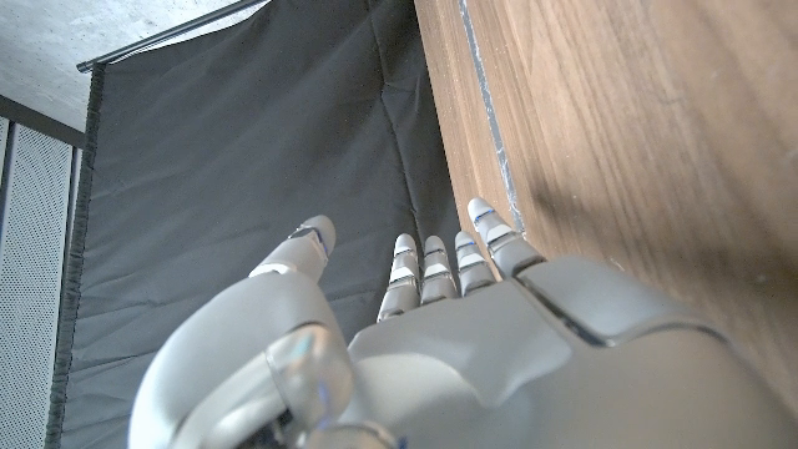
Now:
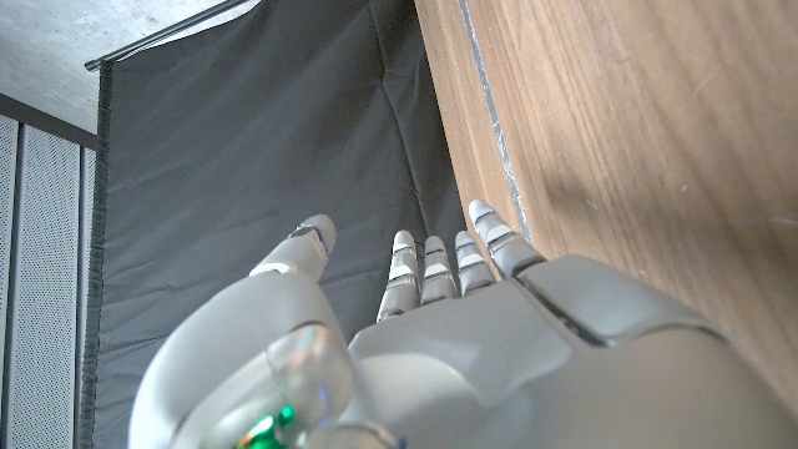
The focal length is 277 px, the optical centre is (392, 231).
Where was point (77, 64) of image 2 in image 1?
[72, 64]
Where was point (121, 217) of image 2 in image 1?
[104, 225]
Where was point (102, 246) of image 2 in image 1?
[82, 255]
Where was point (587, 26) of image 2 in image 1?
[619, 53]
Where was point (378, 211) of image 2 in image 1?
[373, 229]
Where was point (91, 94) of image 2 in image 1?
[85, 95]
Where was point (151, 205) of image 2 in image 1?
[136, 213]
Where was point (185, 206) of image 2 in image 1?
[171, 216]
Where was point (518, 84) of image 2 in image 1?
[527, 110]
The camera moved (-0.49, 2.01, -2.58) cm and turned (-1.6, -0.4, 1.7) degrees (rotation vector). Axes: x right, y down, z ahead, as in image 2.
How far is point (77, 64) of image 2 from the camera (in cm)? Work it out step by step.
Same point in image 1: (72, 64)
Lens distortion: small, but non-square pixels can throw off triangulation
Depth by eye ≈ 99.3 cm
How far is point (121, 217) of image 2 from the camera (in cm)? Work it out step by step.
Same point in image 1: (104, 225)
Lens distortion: small
With the camera's turn undone = (104, 225) rotated by (1.6, 0.4, -1.7) degrees = (108, 226)
Parallax in x = 108 − 121 = -13 px
Pixels from centre = 108 − 392 = -284 px
Depth = (focal length × move right − pixels from centre × move ahead) / parallax = (277 × (-0.49) − (-284) × (-2.58)) / (-13) = (-135.73 − 732.72) / (-13) = -868.45 / (-13) = 66.8 cm
